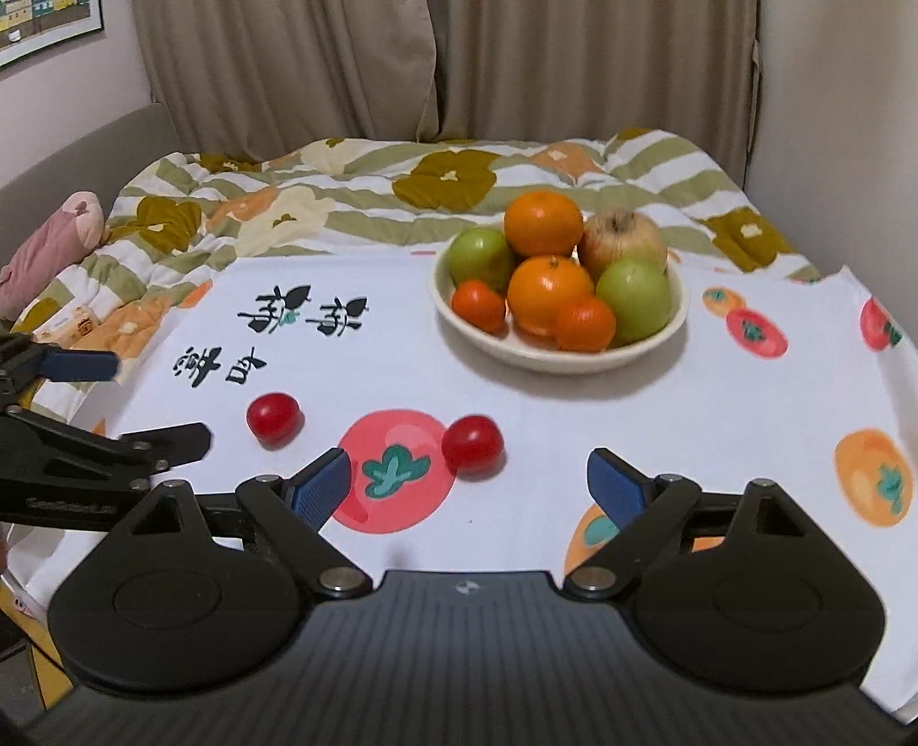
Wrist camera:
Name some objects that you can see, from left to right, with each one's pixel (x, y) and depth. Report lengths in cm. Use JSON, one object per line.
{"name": "floral bedspread", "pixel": [183, 219], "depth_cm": 92.8}
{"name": "beige curtain", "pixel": [259, 80], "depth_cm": 115.3}
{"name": "red cherry tomato", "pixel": [274, 418], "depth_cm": 24.2}
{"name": "red cherry tomato", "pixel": [400, 474], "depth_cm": 23.3}
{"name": "orange fruit", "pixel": [473, 301], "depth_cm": 28.4}
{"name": "red cherry tomato", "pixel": [473, 443], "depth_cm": 22.0}
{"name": "green apple", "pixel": [484, 254], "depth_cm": 30.9}
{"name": "white bowl", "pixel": [510, 349], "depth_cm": 25.1}
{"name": "orange fruit", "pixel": [536, 222], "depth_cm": 28.6}
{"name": "orange fruit", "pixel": [539, 287], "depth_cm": 27.3}
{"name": "beige curtain", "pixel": [544, 70], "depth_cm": 109.1}
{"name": "orange fruit", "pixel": [585, 325], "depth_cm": 24.0}
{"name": "brown onion", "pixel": [609, 237], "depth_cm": 29.2}
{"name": "green apple", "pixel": [637, 292], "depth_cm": 24.9}
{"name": "red cherry tomato", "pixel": [754, 331], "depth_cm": 29.8}

